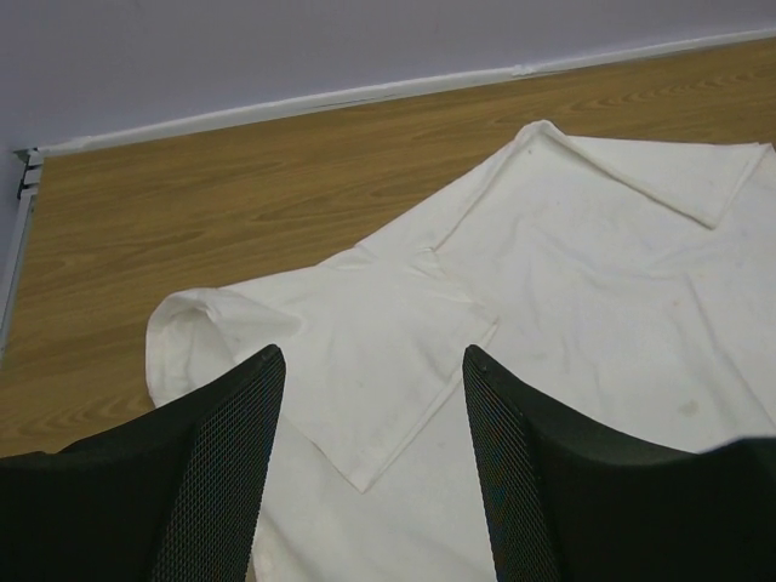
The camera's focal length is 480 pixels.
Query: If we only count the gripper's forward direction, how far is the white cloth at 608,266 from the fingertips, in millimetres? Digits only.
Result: 222
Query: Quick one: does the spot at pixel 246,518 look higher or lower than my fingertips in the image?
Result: lower
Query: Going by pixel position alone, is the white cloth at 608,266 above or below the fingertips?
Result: above
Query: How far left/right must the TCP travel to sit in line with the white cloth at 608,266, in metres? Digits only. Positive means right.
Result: 0.208
